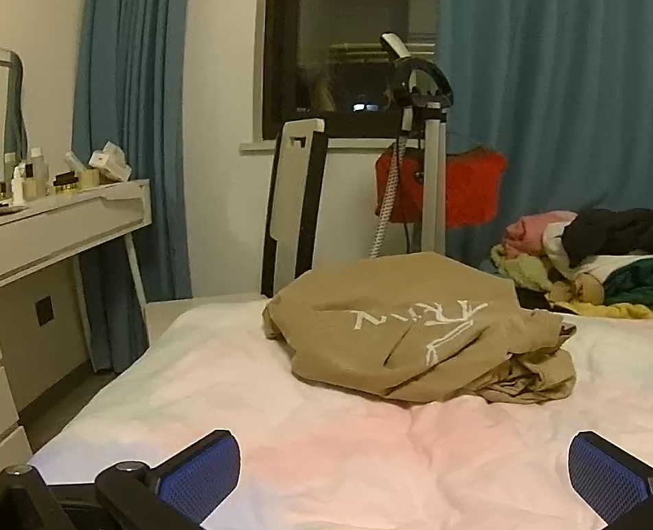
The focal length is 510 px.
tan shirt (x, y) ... <421, 340>
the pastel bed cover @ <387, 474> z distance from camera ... 39 centimetres
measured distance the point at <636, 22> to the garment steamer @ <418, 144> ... 96 centimetres
